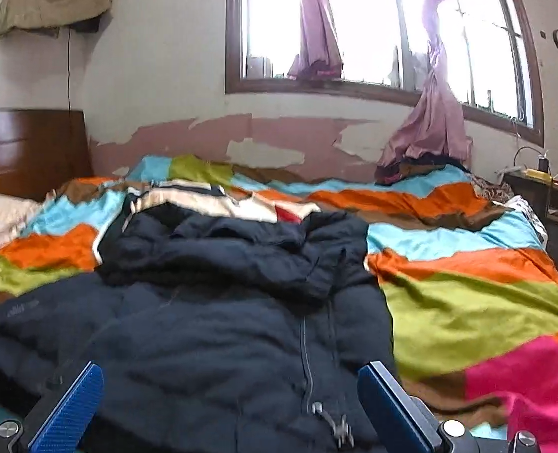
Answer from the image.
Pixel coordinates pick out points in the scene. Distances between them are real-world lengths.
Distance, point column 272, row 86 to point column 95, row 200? About 99 centimeters, straight-line.
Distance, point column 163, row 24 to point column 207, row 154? About 83 centimeters, straight-line.
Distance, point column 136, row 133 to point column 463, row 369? About 173 centimeters, straight-line.
